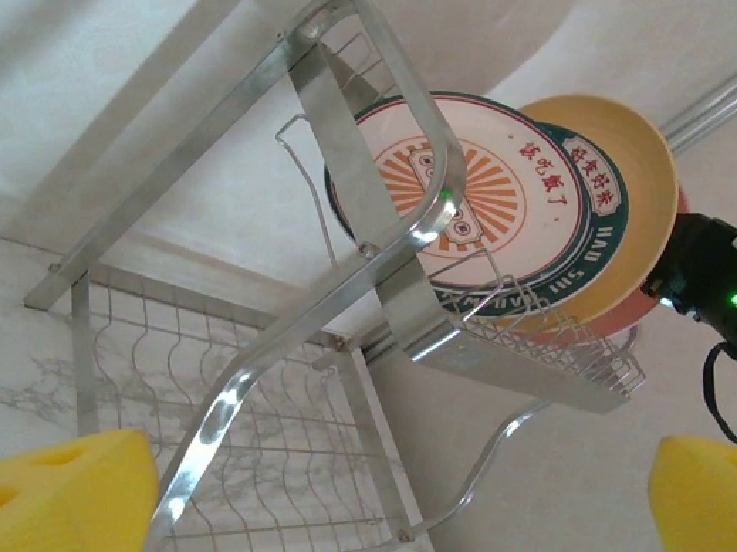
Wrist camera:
camera-to-spot at (527,399) distance: 791 millimetres
distance to the spot at (233,284) minus distance to the spot at (577,241): 364 millimetres
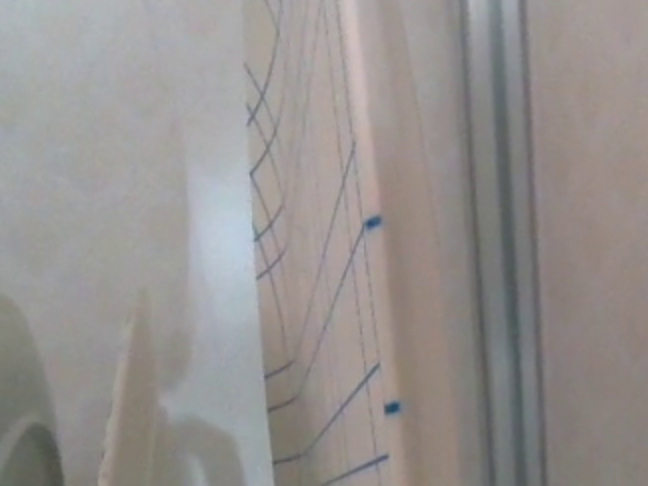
camera-to-spot at (233,29) distance: 425 millimetres
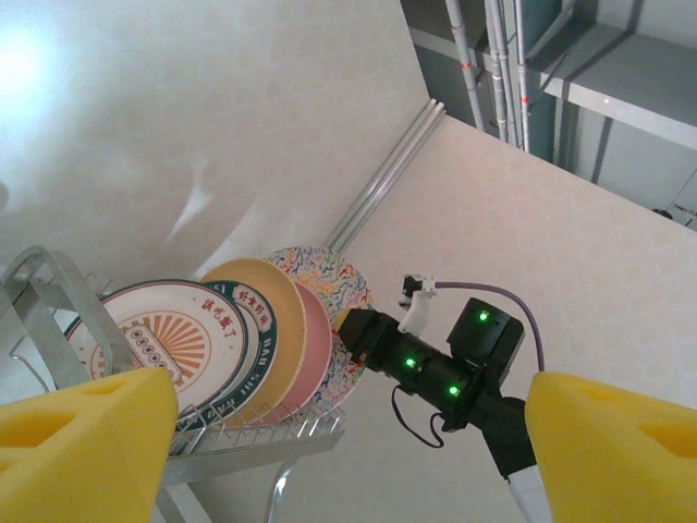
camera-to-spot at (60,60) distance: 390 millimetres
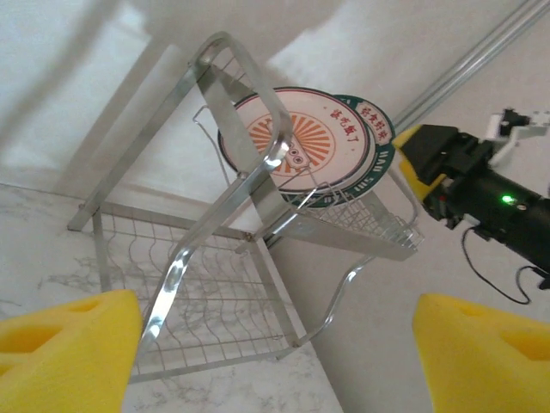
camera-to-spot at (58,27) distance: 384 millimetres
